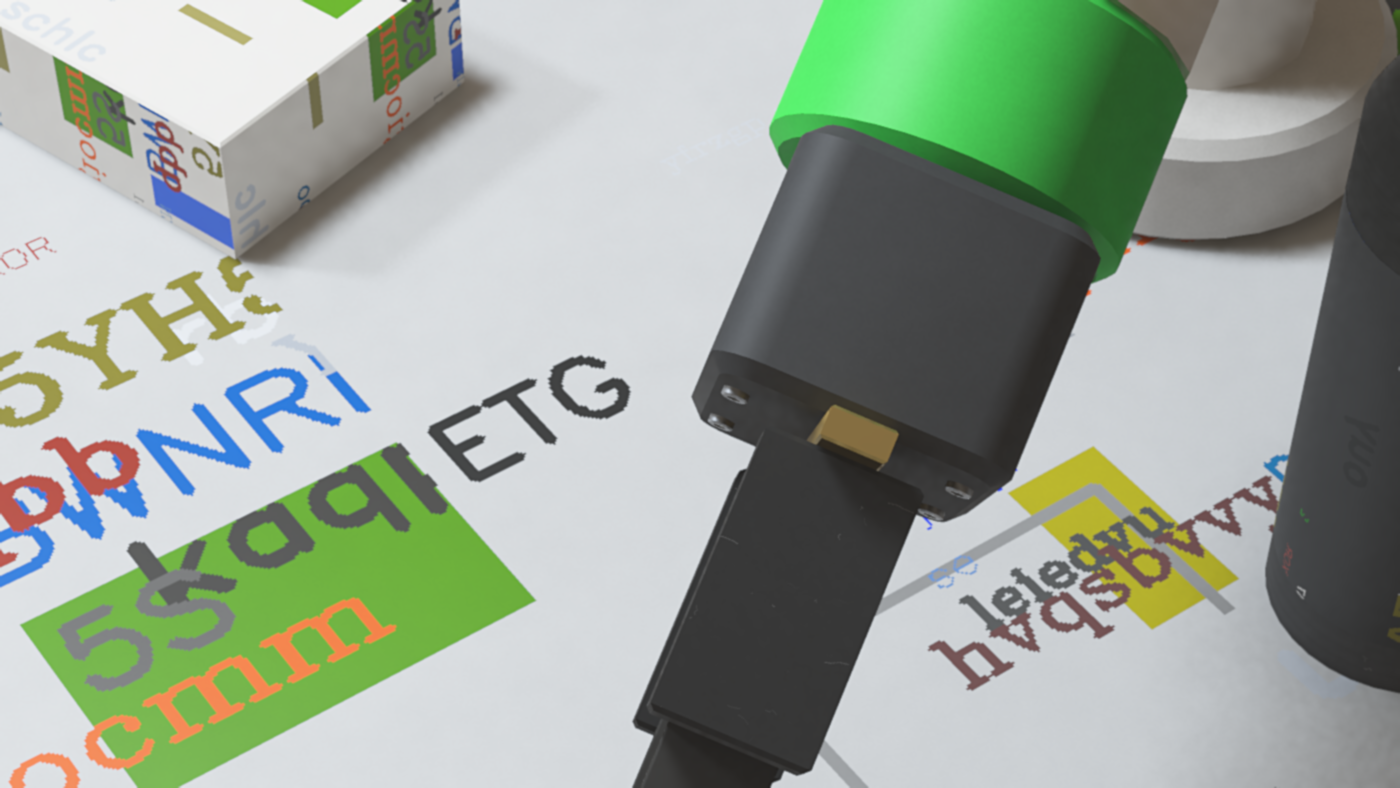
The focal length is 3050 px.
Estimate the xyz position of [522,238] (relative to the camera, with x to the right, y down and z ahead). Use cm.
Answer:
(-4.7, -4.1, 81.1)

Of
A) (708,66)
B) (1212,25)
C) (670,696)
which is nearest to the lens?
(670,696)

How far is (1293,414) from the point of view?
76.8 cm

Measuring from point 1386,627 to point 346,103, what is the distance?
1.008 ft

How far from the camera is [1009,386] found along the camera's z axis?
1.701 feet

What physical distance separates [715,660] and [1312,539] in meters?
0.229

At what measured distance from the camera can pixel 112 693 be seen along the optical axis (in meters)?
0.702

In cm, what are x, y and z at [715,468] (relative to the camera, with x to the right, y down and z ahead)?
(0.4, 1.8, 75.3)

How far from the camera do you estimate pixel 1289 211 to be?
80.8 cm

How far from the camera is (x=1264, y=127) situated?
79.2 cm

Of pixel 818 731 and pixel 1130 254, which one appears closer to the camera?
pixel 818 731

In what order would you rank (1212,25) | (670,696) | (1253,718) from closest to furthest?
1. (670,696)
2. (1253,718)
3. (1212,25)

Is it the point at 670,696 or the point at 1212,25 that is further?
the point at 1212,25

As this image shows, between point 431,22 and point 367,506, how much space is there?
0.507ft

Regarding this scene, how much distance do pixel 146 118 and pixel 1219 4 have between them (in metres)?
0.278

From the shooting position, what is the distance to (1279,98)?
80.0cm

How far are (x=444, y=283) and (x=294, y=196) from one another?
49 mm

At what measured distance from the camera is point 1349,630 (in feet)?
2.289

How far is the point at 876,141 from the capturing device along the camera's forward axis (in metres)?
0.525

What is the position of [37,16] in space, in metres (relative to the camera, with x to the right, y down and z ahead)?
(-0.176, -0.101, 0.811)

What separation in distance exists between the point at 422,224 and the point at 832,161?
0.308 metres

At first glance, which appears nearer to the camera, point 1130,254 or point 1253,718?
point 1253,718

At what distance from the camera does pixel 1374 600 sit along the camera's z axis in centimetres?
68.7
